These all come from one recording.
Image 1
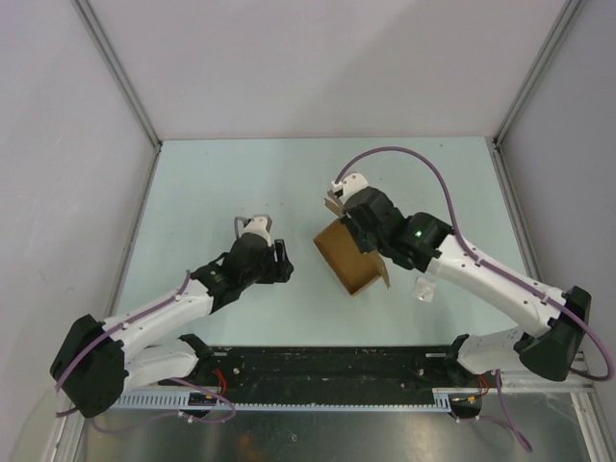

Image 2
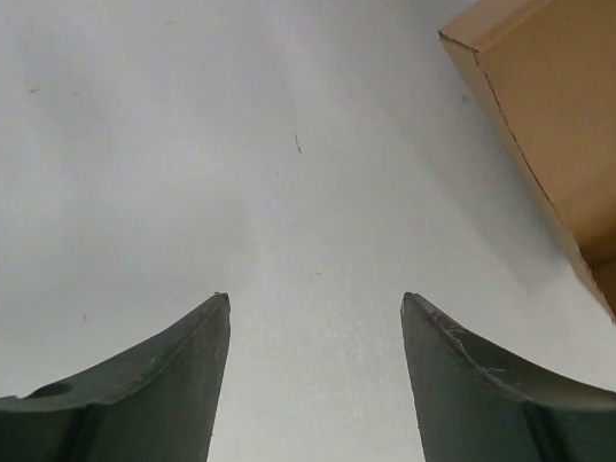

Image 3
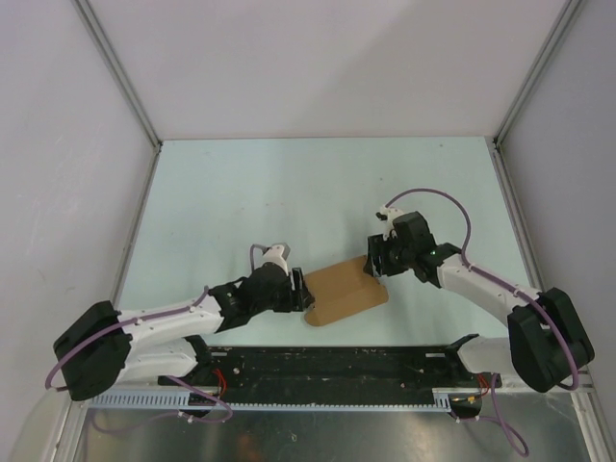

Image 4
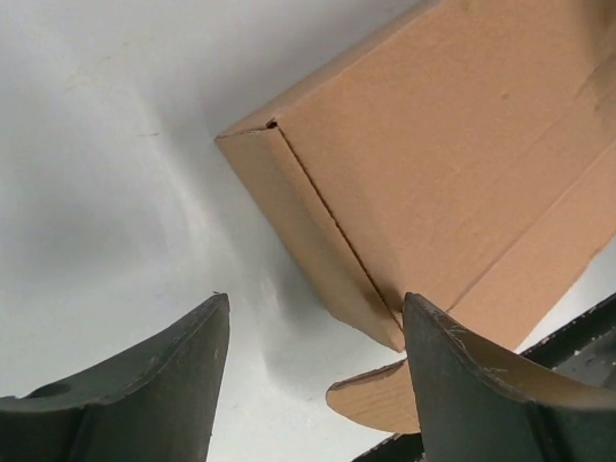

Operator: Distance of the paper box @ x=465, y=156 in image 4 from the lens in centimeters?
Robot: 15.9 centimetres.
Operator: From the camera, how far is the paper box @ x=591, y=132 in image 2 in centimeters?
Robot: 23.2 centimetres.
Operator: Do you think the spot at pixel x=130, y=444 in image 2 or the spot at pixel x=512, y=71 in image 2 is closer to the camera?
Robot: The spot at pixel x=130, y=444 in image 2.
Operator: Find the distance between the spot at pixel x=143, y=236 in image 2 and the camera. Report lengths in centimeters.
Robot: 20.3 centimetres.
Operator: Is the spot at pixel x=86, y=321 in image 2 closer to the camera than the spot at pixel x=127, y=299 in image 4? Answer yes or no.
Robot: No.
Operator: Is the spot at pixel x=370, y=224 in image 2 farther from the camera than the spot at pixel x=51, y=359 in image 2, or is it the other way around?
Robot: The spot at pixel x=370, y=224 in image 2.
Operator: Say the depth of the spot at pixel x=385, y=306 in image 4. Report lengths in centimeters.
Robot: 14.9 centimetres.
